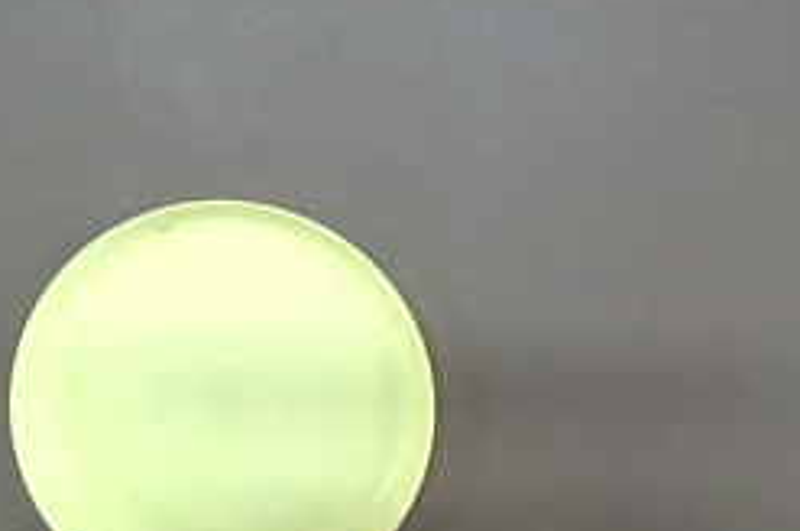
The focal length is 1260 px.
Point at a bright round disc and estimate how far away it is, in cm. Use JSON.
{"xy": [221, 383], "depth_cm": 56.2}
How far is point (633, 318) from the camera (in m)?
0.565
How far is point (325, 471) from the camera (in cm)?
56.4
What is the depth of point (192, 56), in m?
0.552
